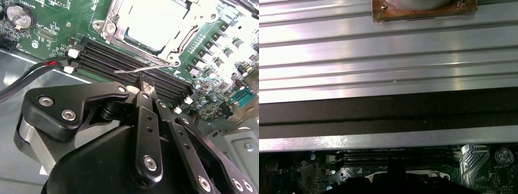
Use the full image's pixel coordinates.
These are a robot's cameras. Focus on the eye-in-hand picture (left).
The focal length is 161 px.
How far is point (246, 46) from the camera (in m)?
0.168
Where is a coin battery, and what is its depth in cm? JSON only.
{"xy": [18, 16], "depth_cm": 14.3}
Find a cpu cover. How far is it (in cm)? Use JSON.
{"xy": [151, 24], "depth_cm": 14.6}
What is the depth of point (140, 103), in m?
0.110
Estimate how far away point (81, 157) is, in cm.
6.1
